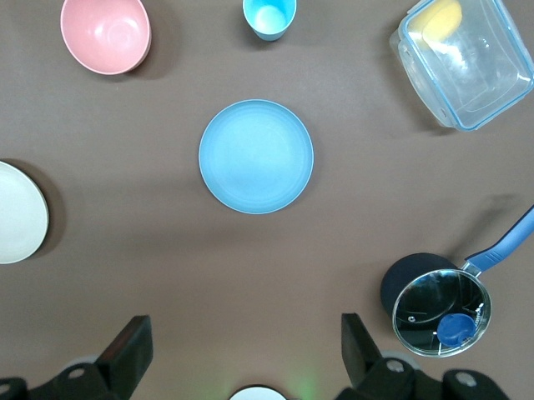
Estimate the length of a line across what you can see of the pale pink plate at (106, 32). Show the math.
Real size: about 13.5 cm
Opposite edges: (63, 37), (150, 37)
Size in pixels = 150 - 63 = 87 px
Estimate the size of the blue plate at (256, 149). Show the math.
Real size: about 20.3 cm
Opposite edges: (215, 116), (296, 197)
Size in pixels = sqrt((296 - 215)^2 + (197 - 116)^2) = 115 px
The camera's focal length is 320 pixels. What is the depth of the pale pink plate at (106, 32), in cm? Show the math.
Depth = focal length * real size / size in pixels = 320 * 13.5 / 87 = 49.7 cm
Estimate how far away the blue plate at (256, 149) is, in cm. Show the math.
Depth = focal length * real size / size in pixels = 320 * 20.3 / 115 = 56.5 cm
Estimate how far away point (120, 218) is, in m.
0.61
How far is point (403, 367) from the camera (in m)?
0.10
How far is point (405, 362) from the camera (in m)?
0.10
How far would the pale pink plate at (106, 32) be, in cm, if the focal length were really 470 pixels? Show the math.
Depth = focal length * real size / size in pixels = 470 * 13.5 / 87 = 72.9 cm
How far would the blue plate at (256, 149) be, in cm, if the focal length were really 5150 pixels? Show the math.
Depth = focal length * real size / size in pixels = 5150 * 20.3 / 115 = 909.1 cm
